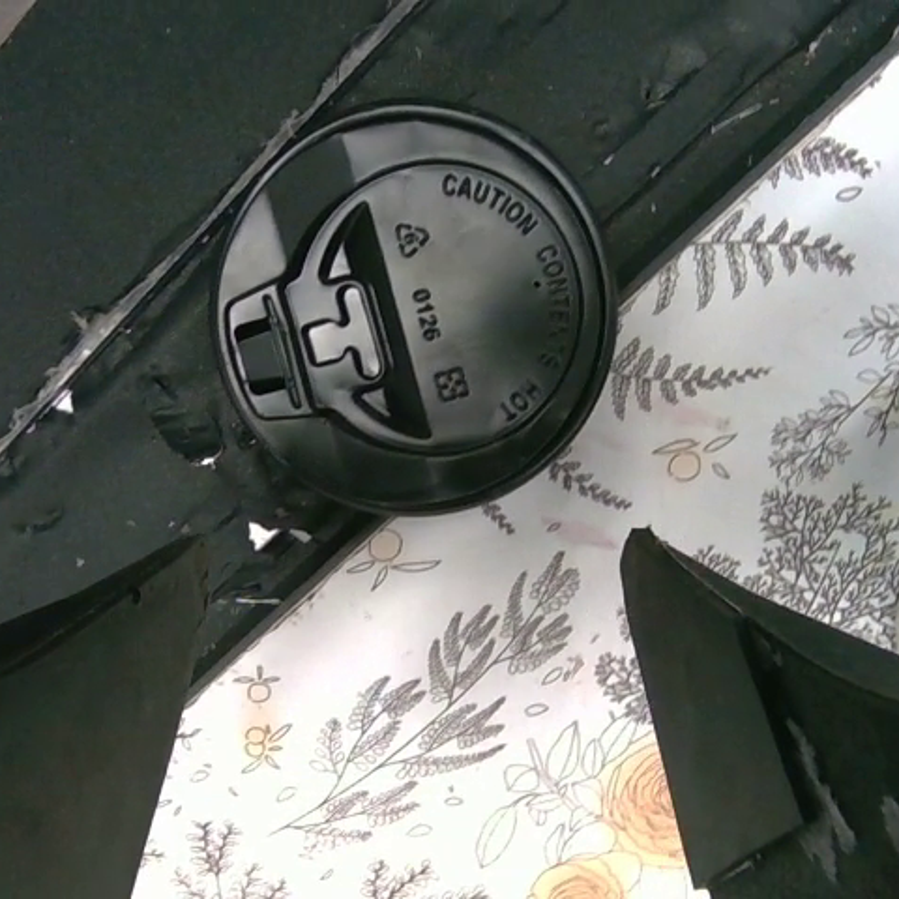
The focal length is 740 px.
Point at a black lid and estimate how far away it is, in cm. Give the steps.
Pixel: (418, 313)
Edges: (416, 105), (416, 512)
Size in the image = 512 - 105 = 407 px
Actual size ≈ 8.4 cm
Distance = focal length · actual size / size in the image = 740 · 8.4 / 407 = 15.3 cm
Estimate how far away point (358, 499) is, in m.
0.162
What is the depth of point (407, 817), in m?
0.196
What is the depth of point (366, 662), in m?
0.186
